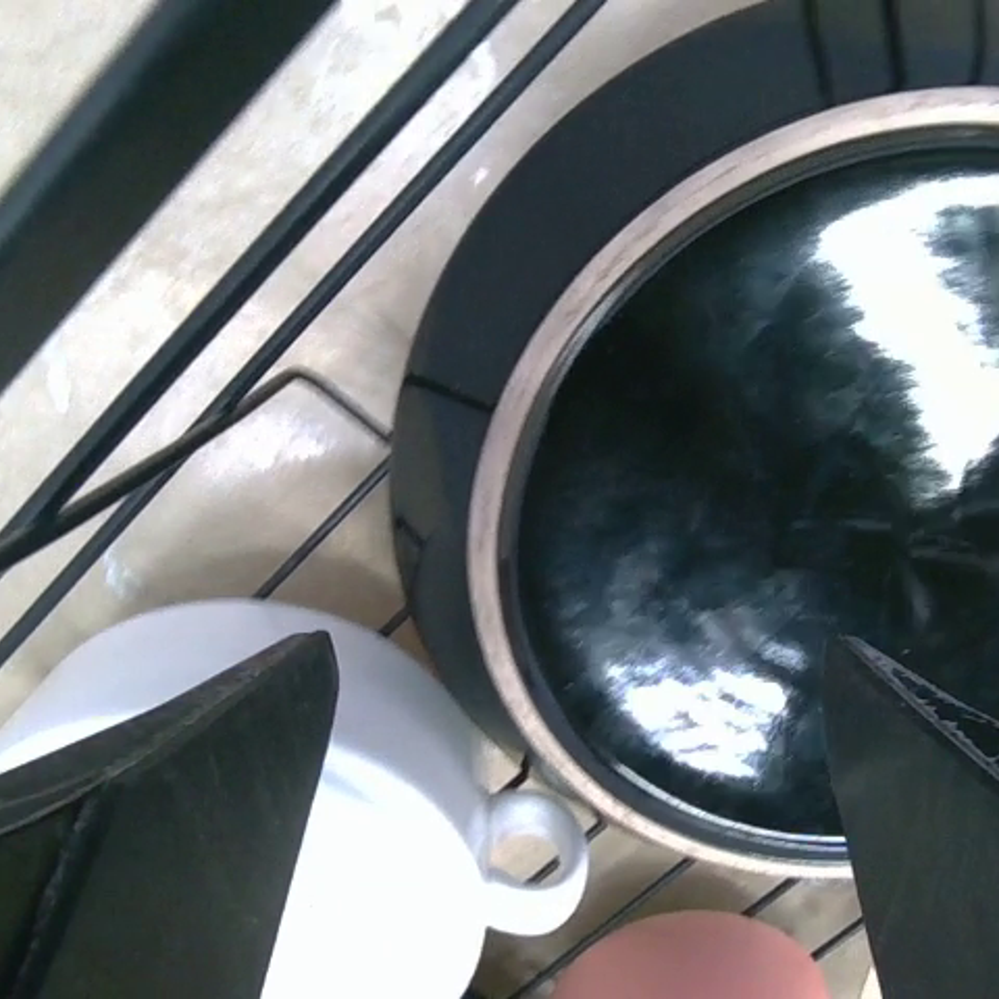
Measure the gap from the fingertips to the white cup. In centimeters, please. Approximately 6.6 cm.
